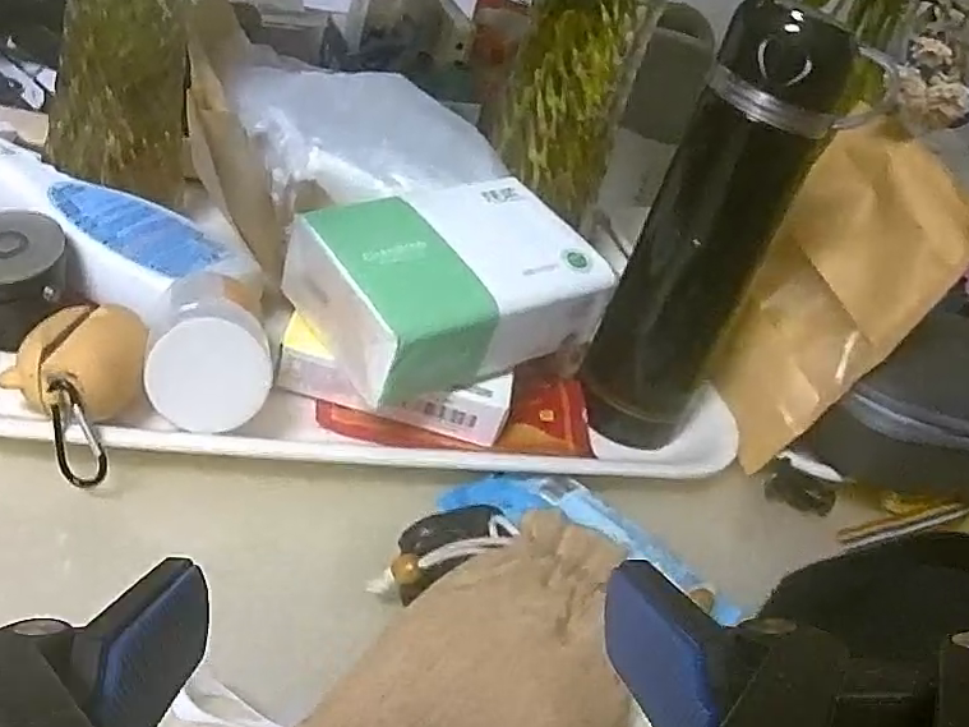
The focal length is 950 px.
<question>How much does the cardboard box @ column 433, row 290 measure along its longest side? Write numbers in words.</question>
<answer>One hundred forty millimetres.</answer>
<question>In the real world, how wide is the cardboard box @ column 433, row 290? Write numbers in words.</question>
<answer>Ninety-six millimetres.</answer>
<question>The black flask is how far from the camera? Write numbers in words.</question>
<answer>Three hundred ninety-eight millimetres.</answer>
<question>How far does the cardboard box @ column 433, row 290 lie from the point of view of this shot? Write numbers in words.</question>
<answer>Four hundred ten millimetres.</answer>
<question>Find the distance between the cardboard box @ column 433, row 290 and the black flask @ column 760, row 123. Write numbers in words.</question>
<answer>One hundred sixty-eight millimetres.</answer>
